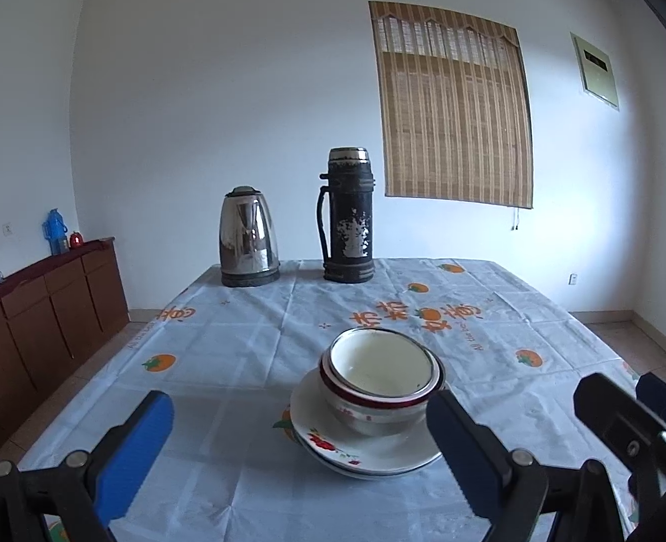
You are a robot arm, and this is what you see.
* **distance from the tall black flask near x=350, y=216 to the spot at pixel x=224, y=145:** 5.1 ft
* **distance camera to the steel kettle:** 2.4 ft
* **the tablecloth near x=232, y=354 depth value:** 1.5 ft
